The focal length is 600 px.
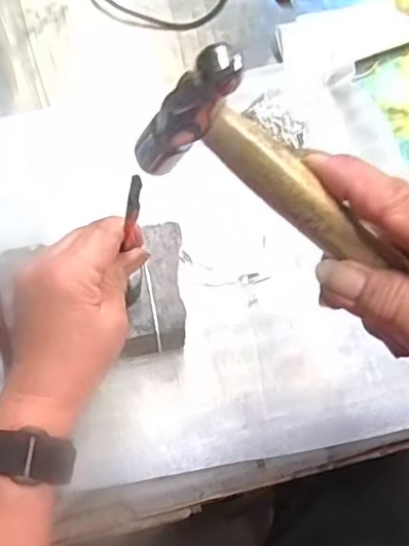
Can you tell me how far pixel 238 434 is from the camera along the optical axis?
387 millimetres

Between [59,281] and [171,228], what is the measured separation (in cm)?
14.0

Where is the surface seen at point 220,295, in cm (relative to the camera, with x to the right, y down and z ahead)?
(1.0, 1.9, 44.7)

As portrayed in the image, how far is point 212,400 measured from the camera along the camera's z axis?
399mm

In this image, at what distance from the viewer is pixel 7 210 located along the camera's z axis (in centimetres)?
46.2

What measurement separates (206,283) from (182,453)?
0.439 ft

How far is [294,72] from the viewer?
0.558 meters

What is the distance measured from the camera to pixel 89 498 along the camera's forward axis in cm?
35.7

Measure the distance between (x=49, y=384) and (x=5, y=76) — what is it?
330 millimetres

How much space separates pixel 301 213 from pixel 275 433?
0.193 meters

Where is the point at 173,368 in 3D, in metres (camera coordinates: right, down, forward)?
(-0.022, 0.067, 0.409)

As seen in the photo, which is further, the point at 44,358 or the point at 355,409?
the point at 355,409

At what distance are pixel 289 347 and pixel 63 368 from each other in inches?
7.33

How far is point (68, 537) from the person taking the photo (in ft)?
1.186

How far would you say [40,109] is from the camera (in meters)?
0.511

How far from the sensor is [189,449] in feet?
1.235

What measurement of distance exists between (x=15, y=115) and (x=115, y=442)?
29.0 cm

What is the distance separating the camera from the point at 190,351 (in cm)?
41.8

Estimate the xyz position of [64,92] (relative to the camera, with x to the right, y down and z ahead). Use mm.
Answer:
(-119, -147, 521)
